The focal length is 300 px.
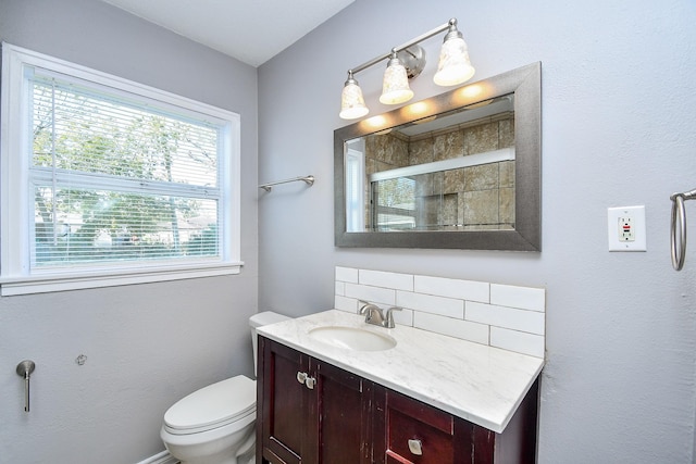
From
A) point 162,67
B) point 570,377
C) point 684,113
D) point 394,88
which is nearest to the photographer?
point 684,113

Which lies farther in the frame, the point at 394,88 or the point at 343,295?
the point at 343,295

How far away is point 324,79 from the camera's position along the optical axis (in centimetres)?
163

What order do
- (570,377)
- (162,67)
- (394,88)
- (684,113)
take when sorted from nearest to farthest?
1. (684,113)
2. (570,377)
3. (394,88)
4. (162,67)

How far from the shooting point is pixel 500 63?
1.05m

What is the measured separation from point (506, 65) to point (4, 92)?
6.44ft

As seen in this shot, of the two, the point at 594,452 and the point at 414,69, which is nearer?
the point at 594,452

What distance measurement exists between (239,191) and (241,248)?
0.38m

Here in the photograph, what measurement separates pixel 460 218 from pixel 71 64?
187cm

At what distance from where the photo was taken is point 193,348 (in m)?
1.77

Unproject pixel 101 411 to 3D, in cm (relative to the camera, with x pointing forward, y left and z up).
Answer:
(146, 120, -88)

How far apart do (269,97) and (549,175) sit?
173cm

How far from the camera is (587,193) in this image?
88 centimetres

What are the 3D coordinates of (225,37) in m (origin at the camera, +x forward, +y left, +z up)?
(1.75, 0.72, 1.14)

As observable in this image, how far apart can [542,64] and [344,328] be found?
1.20m

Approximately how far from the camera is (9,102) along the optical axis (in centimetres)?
123

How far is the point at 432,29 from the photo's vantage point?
1.14 m

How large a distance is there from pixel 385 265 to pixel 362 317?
0.27m

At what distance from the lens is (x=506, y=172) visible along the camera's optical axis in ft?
3.39

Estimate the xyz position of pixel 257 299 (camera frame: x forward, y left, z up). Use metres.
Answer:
(2.08, 0.63, -0.47)

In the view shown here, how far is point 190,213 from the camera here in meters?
1.82

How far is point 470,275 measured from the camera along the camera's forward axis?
1.11 metres
